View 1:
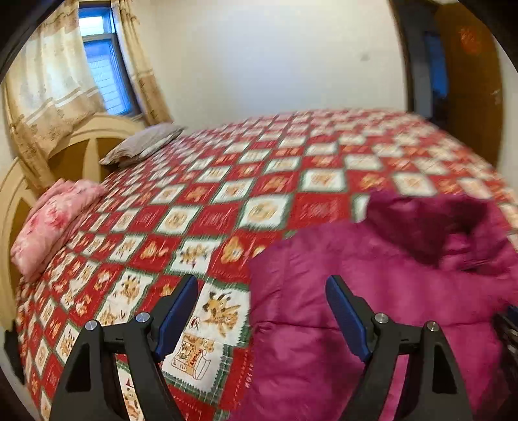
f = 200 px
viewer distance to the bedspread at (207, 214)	38 centimeters.
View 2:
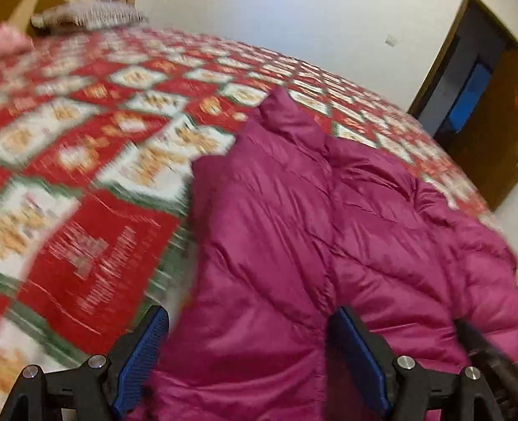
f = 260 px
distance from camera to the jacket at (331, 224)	13 centimeters.
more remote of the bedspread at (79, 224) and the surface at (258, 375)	The bedspread at (79, 224).
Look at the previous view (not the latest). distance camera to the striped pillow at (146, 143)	103 centimeters.
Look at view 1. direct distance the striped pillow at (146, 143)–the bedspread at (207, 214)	102 centimeters.
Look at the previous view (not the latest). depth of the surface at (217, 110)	180 centimeters.
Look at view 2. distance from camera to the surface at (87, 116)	23 centimeters.
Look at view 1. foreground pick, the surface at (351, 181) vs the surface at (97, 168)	The surface at (351, 181).
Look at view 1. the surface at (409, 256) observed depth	18 centimeters.
